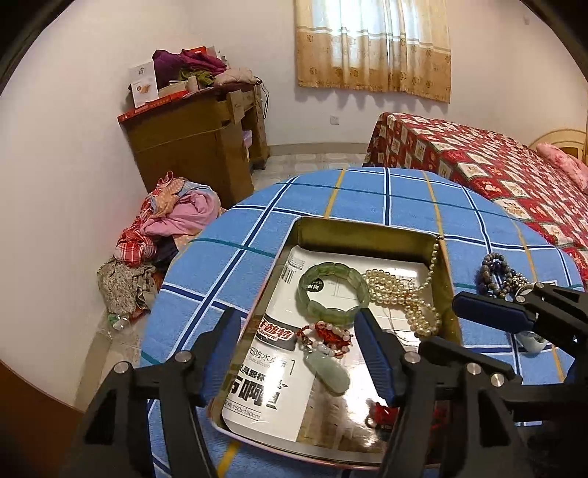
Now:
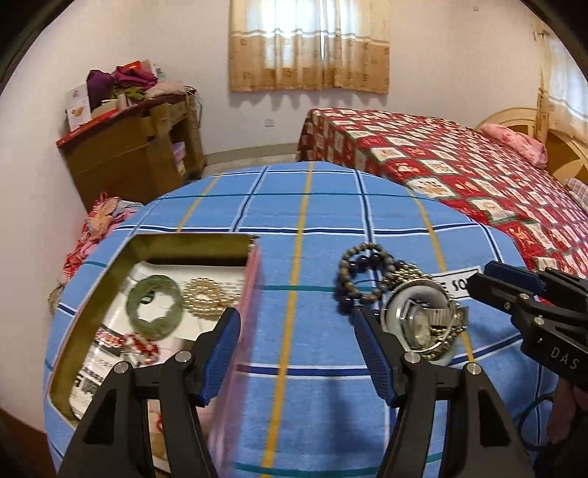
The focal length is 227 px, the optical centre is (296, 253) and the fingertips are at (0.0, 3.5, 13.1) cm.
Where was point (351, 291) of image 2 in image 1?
[493, 289]
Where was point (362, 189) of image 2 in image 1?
[473, 205]
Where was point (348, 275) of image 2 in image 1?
[490, 276]
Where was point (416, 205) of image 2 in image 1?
[513, 225]
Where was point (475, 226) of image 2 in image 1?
[553, 248]
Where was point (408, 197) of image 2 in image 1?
[506, 217]
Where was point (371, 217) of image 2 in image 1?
[486, 231]
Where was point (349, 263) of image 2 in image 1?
[489, 267]
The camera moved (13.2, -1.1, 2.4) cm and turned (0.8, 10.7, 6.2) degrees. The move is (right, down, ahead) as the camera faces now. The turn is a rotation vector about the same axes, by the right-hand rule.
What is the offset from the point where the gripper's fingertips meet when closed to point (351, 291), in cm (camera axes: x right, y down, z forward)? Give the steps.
Match in image 1: (493, 289)
Lens distortion: too large to triangulate
Estimated depth ≈ 18.0 cm
Right of the camera ≈ 4.5 cm
Down from the camera ≈ 3.1 cm
Offset = (right, down, depth) − fingertips = (4.5, 3.1, 18.0) − (0.0, 3.5, 13.1) = (4.5, -0.4, 4.9) cm
Between the fingers? no
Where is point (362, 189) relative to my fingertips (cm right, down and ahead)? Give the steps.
Match in image 1: (473, 205)
Lens distortion: too large to triangulate
Estimated depth ≈ 31.3 cm
Right of the camera ≈ 9.5 cm
Down from the camera ≈ -9.4 cm
Offset = (right, down, depth) − fingertips = (9.5, -9.4, 31.3) − (0.0, 3.5, 13.1) = (9.5, -12.9, 18.2) cm
Between the fingers? no
